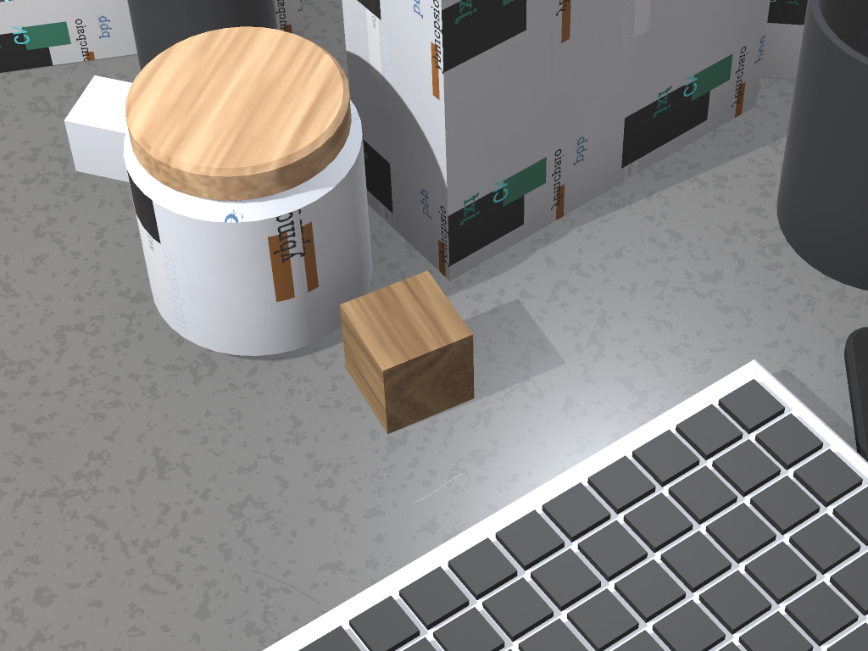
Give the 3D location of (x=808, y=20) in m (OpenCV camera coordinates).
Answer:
(0.131, -0.106, 0.647)

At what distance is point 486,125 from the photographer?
2.155 feet

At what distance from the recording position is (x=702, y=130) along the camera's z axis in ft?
2.45

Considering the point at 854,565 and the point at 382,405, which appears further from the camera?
the point at 382,405

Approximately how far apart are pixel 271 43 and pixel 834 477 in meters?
0.24

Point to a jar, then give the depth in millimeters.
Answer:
(248, 189), 614 millimeters

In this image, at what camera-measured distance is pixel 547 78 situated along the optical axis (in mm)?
662

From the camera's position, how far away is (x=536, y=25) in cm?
64.0

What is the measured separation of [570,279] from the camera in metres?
0.70

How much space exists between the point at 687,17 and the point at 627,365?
0.439 ft

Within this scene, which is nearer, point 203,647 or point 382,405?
point 203,647

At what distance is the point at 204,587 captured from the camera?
61.2 centimetres

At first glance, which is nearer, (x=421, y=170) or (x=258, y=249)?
(x=258, y=249)

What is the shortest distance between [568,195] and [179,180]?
0.17 m

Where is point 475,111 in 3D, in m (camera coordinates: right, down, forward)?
(0.015, -0.075, 0.648)

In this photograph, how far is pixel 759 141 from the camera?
2.456 ft

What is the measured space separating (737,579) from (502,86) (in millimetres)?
189

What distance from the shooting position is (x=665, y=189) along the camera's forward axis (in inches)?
28.80
